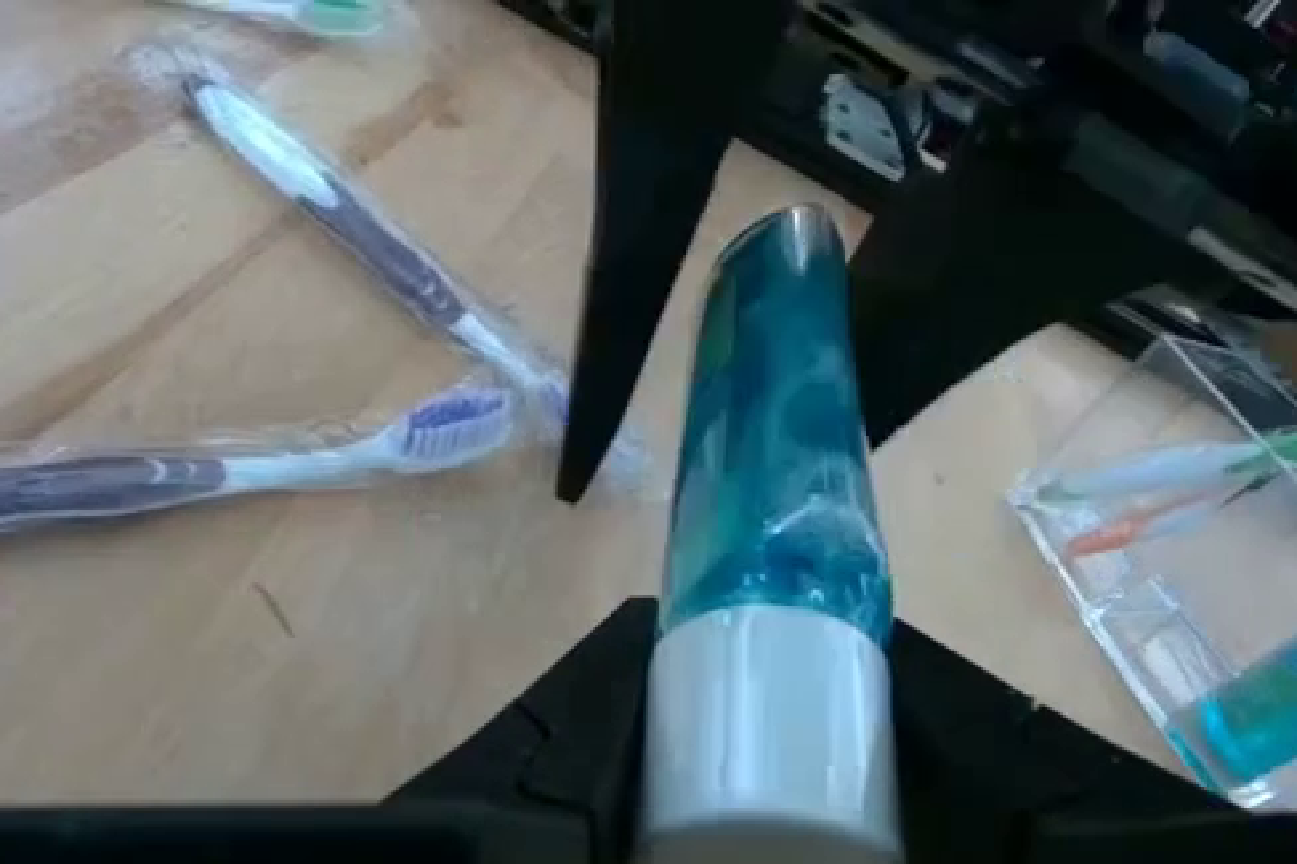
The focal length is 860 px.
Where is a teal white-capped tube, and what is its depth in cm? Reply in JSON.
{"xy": [769, 769], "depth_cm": 6.7}
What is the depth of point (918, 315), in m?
0.13
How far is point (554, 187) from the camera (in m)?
0.33
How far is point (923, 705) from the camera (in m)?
0.07
